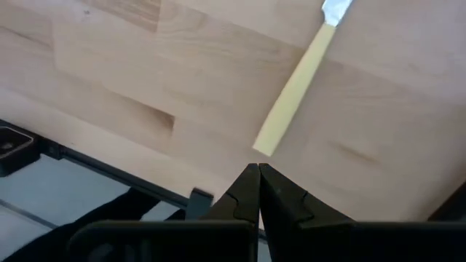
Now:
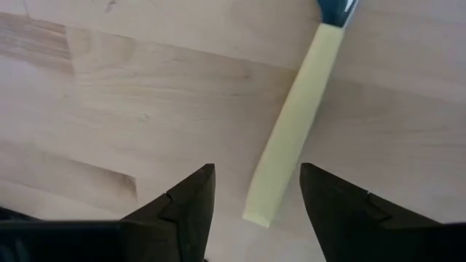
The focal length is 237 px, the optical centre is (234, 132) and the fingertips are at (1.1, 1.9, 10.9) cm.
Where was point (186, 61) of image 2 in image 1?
[239, 35]
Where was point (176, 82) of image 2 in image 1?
[229, 48]
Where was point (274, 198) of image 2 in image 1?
[276, 136]
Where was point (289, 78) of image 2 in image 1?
[299, 55]
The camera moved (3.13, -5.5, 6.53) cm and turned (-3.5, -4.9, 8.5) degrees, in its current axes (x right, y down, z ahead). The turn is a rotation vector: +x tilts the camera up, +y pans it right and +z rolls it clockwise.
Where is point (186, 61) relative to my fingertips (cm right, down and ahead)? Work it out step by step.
Match in image 1: (239, 35)
Lens distortion: small
Without the rotation = (239, 35) rotated by (3.5, 4.9, -8.5) degrees = (244, 16)
Parallax in x = 244 - 186 = 58 px
Pixels from centre = 244 - 234 = 10 px
Depth = (focal length * move right - pixels from centre * move ahead) / parallax = (237 * 3.13 - 10 * 6.53) / 58 = (741.81 - 65.3) / 58 = 676.51 / 58 = 11.7 cm
Right of the camera = (x - centre x) * depth / focal length = (186 - 234) * 11.7 / 237 = -2.4 cm
Down from the camera = (y - centre y) * depth / focal length = (61 - 132) * 11.7 / 237 = -3.5 cm
From the fingertips = (right, down, depth) - fingertips = (-2.4, -3.5, 11.7) - (1.1, 1.9, 10.9) = (-3.5, -5.4, 0.8) cm
Is that point where the fingertips would close? no
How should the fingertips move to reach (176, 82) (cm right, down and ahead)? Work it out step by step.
Match in image 1: (229, 48)
Lens distortion: small
Without the rotation = (229, 48) rotated by (3.5, 4.9, -8.5) degrees = (236, 32)
Parallax in x = 236 - 176 = 60 px
Pixels from centre = 236 - 234 = 2 px
Depth = (focal length * move right - pixels from centre * move ahead) / parallax = (237 * 3.13 - 2 * 6.53) / 60 = (741.81 - 13.06) / 60 = 728.75 / 60 = 12.1 cm
Right of the camera = (x - centre x) * depth / focal length = (176 - 234) * 12.1 / 237 = -3.0 cm
Down from the camera = (y - centre y) * depth / focal length = (82 - 132) * 12.1 / 237 = -2.6 cm
From the fingertips = (right, down, depth) - fingertips = (-3.0, -2.6, 12.1) - (1.1, 1.9, 10.9) = (-4.1, -4.5, 1.2) cm
Is that point where the fingertips would close? no
